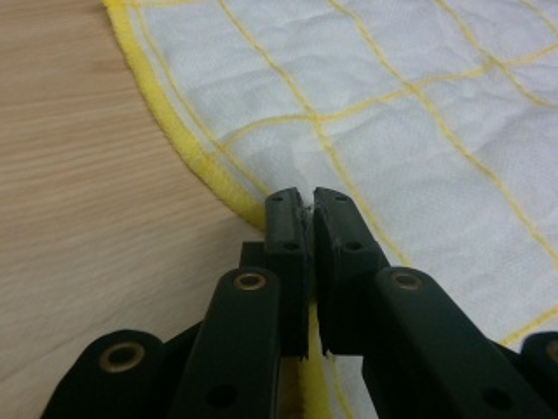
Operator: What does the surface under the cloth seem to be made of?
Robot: It looks like wood or a wood-grain material.
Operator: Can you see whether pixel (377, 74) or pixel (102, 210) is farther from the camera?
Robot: Pixel (377, 74).
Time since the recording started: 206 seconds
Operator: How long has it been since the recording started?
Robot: 206 seconds
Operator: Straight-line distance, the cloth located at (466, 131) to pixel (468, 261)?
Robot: 0.056m.
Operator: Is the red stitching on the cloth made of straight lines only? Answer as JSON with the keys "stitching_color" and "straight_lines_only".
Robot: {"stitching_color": "yellow, not red", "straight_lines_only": false}
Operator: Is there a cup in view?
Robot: No, there isn't.
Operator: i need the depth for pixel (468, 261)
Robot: 0.119m.
